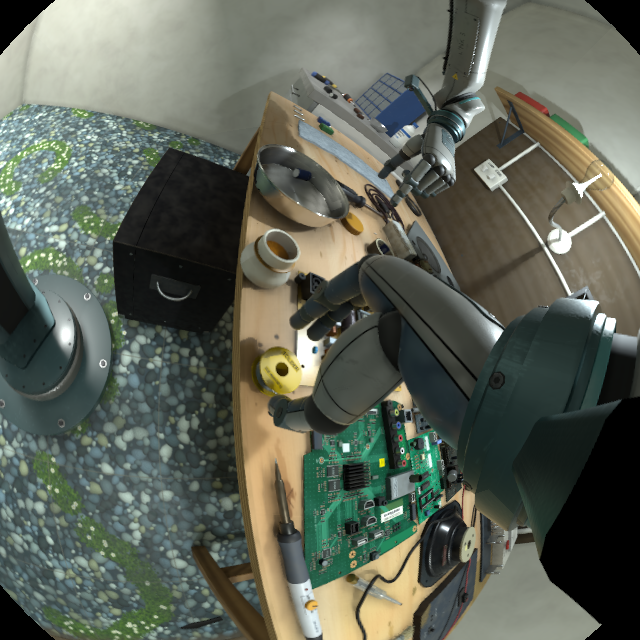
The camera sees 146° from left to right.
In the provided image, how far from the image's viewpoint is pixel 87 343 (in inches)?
21.54

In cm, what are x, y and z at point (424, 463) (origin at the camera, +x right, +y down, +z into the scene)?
(13.6, 18.7, 26.9)

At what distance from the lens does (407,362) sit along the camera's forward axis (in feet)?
0.232

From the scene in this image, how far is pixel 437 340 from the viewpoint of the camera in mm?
63

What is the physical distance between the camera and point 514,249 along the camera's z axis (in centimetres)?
57.7

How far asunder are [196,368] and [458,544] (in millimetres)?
889

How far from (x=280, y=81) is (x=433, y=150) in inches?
60.15

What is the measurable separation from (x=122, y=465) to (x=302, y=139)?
1033 mm

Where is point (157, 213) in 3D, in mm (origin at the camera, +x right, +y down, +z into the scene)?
(-405, -266, 494)

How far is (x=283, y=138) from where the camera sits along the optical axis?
0.411m

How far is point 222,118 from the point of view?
1205 mm

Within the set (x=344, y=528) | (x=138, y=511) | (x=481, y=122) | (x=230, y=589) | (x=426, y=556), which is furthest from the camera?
(x=481, y=122)

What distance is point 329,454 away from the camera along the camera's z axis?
0.196 m

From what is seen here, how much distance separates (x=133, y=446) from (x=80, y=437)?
187mm

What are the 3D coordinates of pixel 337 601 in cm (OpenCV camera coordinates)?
(1.6, 26.0, 12.4)

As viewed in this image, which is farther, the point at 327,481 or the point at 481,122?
the point at 481,122

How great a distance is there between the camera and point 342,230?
1.234 feet

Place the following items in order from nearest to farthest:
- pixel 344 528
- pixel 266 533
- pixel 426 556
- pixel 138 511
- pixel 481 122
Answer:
pixel 266 533 → pixel 344 528 → pixel 426 556 → pixel 138 511 → pixel 481 122

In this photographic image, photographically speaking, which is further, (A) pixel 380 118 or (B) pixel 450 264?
(A) pixel 380 118

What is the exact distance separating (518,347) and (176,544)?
981mm

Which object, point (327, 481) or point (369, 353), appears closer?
point (369, 353)

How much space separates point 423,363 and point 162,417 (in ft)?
2.849

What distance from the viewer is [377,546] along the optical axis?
17.5cm
